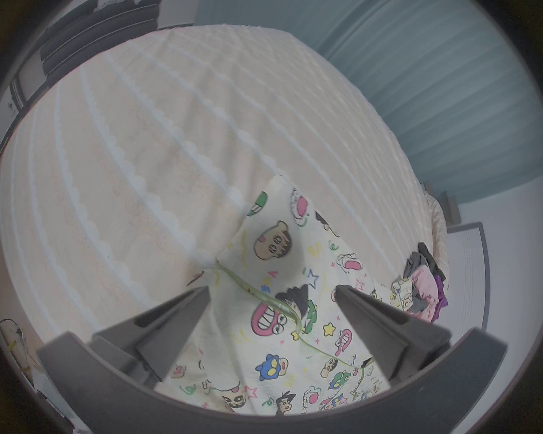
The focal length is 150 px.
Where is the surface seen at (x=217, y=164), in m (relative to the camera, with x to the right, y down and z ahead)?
(-0.067, -0.065, 0.171)

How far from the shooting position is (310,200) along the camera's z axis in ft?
0.732

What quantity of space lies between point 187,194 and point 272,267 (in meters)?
0.130

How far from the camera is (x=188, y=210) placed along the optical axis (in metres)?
0.147

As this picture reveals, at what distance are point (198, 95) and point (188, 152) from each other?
0.118 m

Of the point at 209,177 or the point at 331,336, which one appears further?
the point at 331,336

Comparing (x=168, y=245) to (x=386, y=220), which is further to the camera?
(x=386, y=220)

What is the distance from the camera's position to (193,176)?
15.6 centimetres

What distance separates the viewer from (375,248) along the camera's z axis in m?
0.282

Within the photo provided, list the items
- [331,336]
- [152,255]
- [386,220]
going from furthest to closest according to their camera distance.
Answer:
1. [386,220]
2. [331,336]
3. [152,255]

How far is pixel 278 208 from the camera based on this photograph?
18.9cm

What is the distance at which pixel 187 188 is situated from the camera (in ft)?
0.495

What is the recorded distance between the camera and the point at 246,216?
172 millimetres

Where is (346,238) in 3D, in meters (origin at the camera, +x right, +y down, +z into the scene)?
(0.135, 0.039, 0.242)

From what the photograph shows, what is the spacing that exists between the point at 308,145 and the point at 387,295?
0.366 metres

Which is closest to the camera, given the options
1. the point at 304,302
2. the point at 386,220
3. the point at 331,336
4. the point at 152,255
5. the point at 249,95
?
the point at 152,255

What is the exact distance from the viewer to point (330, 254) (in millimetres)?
217

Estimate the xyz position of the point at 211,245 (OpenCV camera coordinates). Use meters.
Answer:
(-0.064, 0.031, 0.150)

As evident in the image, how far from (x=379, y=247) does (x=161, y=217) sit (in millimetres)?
410

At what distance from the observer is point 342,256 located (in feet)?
0.746

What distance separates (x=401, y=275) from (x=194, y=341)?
1.721 feet

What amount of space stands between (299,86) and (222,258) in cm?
43.8

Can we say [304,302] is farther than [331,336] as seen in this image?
No
